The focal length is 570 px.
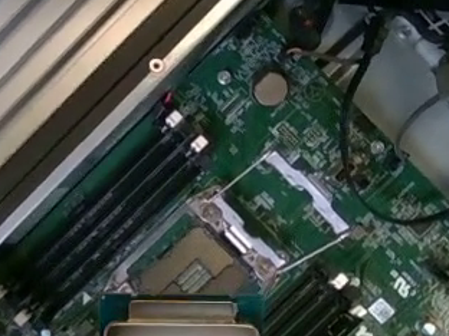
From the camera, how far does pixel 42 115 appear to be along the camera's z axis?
14.20 inches

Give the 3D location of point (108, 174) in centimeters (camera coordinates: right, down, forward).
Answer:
(-7.1, 0.4, 34.0)

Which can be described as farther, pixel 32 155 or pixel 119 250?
pixel 119 250

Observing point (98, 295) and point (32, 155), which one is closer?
point (32, 155)

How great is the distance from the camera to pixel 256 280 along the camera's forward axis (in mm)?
347

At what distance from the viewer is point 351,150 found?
0.358 m

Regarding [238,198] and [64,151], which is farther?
[238,198]

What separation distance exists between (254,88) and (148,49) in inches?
6.28

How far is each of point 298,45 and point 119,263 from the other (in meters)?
0.165

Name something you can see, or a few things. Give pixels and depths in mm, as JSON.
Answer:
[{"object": "socket", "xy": [189, 272], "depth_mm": 343}, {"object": "metal load plate", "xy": [276, 197], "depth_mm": 352}]

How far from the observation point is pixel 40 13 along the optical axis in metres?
0.362

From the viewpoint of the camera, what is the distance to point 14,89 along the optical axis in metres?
0.360

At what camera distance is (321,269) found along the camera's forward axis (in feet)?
1.105

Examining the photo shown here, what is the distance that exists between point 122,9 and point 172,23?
0.188 m

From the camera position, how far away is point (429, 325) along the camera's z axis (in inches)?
13.96

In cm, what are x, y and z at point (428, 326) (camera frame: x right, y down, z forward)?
(12.1, 9.6, 35.4)

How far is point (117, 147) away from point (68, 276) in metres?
0.085

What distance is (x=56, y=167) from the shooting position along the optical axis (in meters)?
0.190
